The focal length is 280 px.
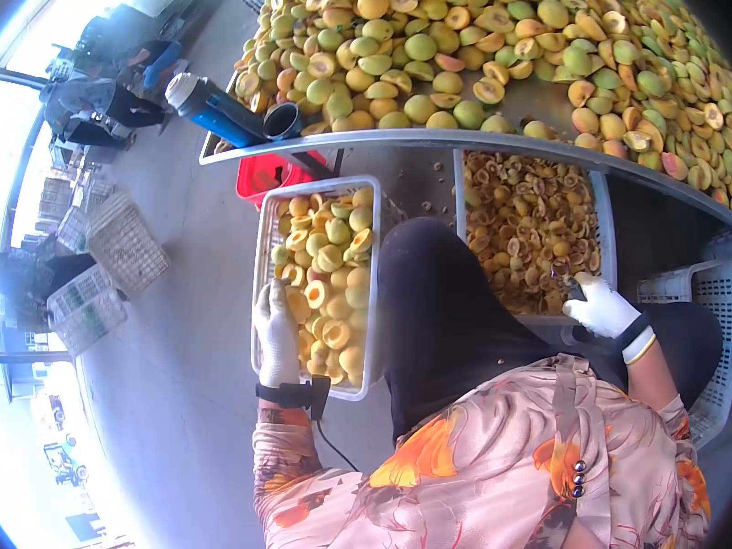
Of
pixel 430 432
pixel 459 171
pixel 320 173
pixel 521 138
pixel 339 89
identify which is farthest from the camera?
pixel 320 173

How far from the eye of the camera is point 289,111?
0.54 metres

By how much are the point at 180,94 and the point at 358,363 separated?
2.318 ft

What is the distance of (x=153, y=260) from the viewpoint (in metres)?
1.24

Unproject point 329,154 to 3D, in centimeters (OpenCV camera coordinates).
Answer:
(-11.5, -39.2, 85.4)

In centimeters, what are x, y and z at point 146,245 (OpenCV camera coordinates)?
(-115.9, -16.4, 115.4)

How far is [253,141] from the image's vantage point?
0.56 metres

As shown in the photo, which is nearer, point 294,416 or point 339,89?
point 294,416

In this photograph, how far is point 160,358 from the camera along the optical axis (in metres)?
1.31

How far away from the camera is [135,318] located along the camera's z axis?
130.8 cm

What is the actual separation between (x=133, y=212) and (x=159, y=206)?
0.68 metres

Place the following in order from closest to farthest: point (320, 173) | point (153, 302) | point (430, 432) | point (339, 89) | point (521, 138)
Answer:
point (430, 432)
point (521, 138)
point (339, 89)
point (320, 173)
point (153, 302)

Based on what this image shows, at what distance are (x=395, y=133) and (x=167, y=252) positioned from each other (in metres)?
1.55

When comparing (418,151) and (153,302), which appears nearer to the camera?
(418,151)

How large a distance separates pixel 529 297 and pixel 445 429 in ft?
1.37

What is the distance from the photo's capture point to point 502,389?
25.9 cm

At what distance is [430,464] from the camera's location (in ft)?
0.69

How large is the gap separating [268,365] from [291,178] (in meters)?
0.57

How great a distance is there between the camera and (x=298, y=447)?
32.8 centimetres

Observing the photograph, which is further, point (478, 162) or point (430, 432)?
point (478, 162)

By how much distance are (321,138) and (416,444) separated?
19.96 inches

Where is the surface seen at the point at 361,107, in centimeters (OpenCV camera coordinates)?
(-0.7, -34.7, 51.0)

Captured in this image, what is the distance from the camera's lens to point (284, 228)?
77.4 centimetres
